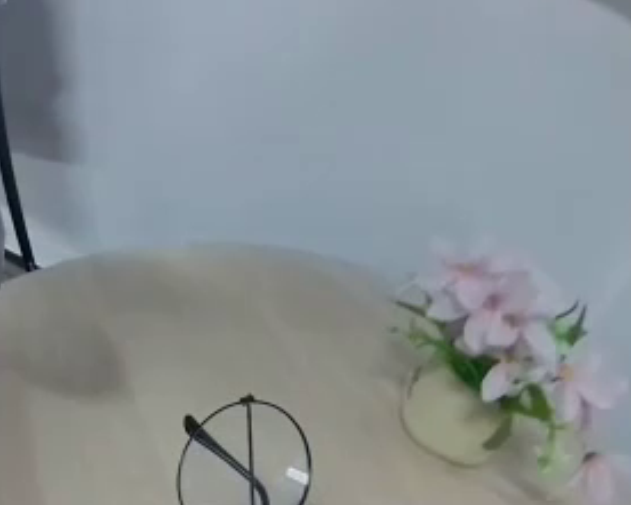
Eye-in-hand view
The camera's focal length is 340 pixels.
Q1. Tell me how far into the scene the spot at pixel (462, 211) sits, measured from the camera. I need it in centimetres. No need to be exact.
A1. Approx. 78 centimetres

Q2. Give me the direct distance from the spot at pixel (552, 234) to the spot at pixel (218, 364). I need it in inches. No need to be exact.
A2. Approx. 30 inches

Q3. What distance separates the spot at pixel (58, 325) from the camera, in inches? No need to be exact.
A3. Approx. 12 inches

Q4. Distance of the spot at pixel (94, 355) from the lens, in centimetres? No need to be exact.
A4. Approx. 29 centimetres

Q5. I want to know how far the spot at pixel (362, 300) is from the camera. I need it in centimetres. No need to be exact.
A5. Approx. 51 centimetres

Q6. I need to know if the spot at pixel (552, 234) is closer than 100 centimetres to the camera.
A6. Yes

